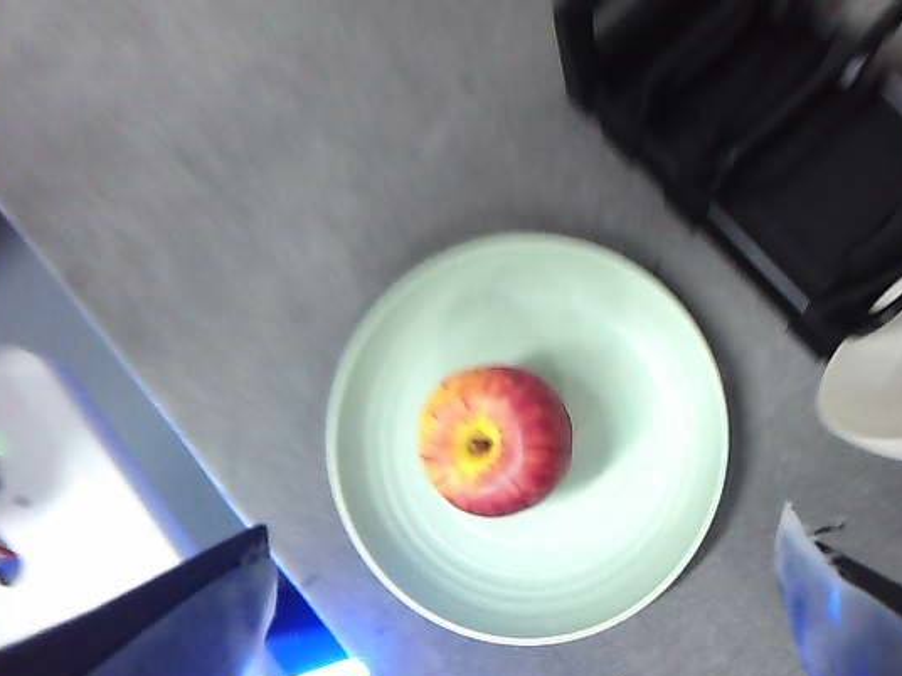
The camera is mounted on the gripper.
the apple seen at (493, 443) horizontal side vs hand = left
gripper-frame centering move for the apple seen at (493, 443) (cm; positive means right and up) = (-1.6, -6.5)
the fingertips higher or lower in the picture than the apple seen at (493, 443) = lower
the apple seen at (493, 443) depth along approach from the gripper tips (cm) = 18.8
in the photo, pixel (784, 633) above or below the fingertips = below
